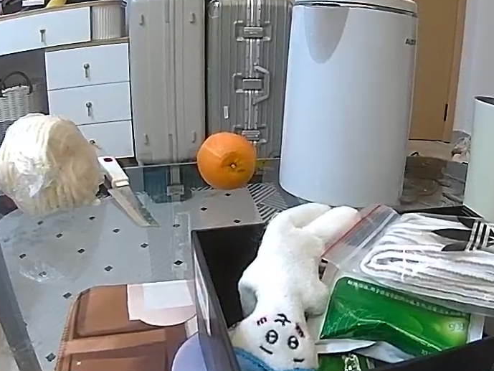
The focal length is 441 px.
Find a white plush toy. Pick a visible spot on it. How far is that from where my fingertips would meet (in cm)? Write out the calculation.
Where the fingertips would meet: pixel (284, 363), depth ≈ 13.1 cm
White plush toy: pixel (287, 289), depth ≈ 19.1 cm
Ahead = object depth - fingertip depth = 19.1 - 13.1 = 6.0 cm
Right of the fingertips ≈ 0.1 cm
Down from the fingertips ≈ -1.7 cm
Straight-line distance = √(ahead² + right² + down²) = √(6.0² + 0.1² + (-1.7)²) = 6.2 cm
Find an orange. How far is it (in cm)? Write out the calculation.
Pixel: (225, 160)
Opposite edges: (196, 161), (256, 161)
Span in pixels = 256 - 196 = 60 px
Actual span ≈ 6.5 cm
Depth = focal length × actual span / span in pixels = 441 × 6.5 / 60 = 47.8 cm
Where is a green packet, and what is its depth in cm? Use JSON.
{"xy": [395, 321], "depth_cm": 19.5}
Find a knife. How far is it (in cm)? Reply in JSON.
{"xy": [126, 196], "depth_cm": 45.5}
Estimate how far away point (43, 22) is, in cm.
134.1
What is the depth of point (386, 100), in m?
0.423
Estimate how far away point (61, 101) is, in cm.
152.9
